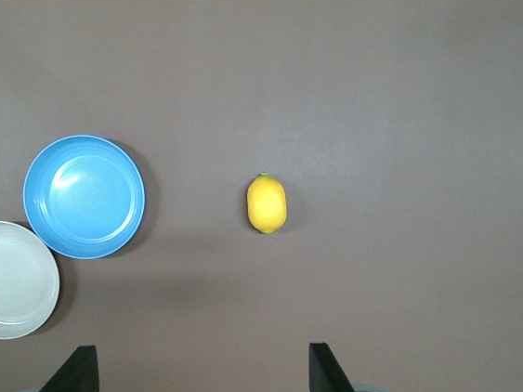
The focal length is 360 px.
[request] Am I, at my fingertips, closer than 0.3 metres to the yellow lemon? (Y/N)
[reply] N
